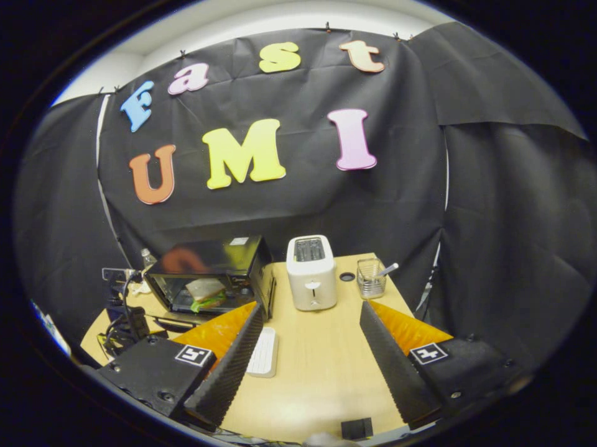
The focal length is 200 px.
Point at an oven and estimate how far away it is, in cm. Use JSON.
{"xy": [207, 257], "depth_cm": 51.2}
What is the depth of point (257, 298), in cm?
44.8
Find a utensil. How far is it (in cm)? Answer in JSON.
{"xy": [390, 269], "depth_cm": 48.8}
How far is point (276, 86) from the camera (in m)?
0.675
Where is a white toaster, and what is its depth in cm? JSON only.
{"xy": [311, 273], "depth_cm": 47.2}
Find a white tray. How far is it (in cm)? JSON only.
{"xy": [263, 352], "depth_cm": 35.6}
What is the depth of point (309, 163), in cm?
77.4
